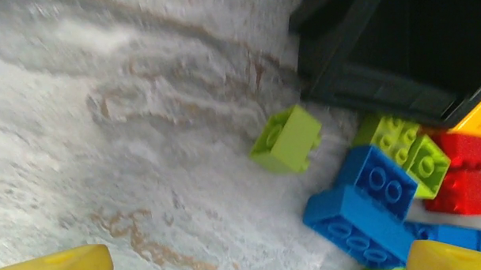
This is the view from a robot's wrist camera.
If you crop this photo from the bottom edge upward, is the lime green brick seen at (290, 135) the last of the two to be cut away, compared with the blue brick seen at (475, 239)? yes
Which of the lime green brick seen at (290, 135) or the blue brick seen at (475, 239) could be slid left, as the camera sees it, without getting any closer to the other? the lime green brick
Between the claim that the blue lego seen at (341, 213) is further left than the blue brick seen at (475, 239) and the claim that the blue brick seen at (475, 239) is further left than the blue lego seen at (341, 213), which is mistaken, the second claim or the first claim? the second claim
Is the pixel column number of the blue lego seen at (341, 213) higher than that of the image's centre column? yes
